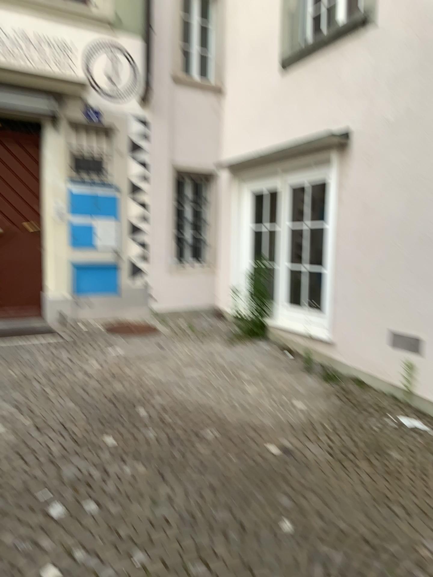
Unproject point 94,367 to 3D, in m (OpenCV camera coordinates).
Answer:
(-1.13, 0.74, 4.45)

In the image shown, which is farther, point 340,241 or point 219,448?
point 340,241

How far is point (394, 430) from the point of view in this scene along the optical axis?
356cm

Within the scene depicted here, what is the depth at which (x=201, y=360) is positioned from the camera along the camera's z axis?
4840mm

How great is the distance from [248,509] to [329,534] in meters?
0.42

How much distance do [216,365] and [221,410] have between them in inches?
40.8

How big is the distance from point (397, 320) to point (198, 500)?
95.9 inches

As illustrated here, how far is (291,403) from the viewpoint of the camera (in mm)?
3930

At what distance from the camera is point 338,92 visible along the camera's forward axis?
4773 millimetres

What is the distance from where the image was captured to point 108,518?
239 centimetres

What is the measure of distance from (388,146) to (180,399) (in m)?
2.78

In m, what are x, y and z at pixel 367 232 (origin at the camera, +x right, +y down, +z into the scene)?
(1.38, -0.50, 4.44)

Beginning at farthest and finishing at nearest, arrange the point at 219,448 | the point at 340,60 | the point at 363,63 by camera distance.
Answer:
the point at 340,60 > the point at 363,63 > the point at 219,448

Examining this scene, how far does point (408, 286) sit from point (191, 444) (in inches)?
87.3

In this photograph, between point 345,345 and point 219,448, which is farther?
point 345,345

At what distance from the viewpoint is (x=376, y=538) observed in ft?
7.78

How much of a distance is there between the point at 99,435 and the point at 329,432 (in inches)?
63.4

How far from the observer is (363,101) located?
4.44m

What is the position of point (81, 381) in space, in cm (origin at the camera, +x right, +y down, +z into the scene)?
(-116, 80, 410)

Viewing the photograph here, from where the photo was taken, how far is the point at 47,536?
2.26 m

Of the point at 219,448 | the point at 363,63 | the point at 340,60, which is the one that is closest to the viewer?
the point at 219,448

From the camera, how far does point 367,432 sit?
3.50 m
